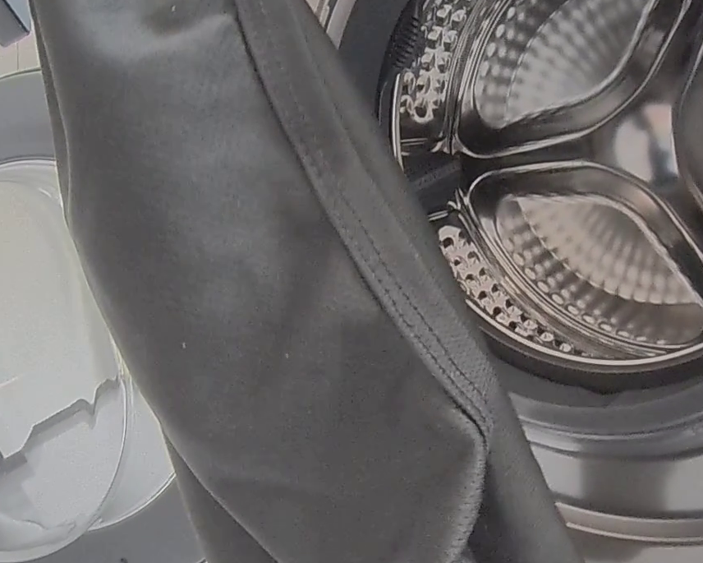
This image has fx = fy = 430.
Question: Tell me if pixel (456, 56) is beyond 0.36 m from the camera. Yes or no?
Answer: Yes.

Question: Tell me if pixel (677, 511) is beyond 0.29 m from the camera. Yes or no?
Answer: No.

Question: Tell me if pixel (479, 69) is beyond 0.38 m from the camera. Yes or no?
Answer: Yes.

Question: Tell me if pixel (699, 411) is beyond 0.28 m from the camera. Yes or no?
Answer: No.

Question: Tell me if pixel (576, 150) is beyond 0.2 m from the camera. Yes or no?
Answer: Yes.

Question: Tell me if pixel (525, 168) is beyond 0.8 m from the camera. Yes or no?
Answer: No.

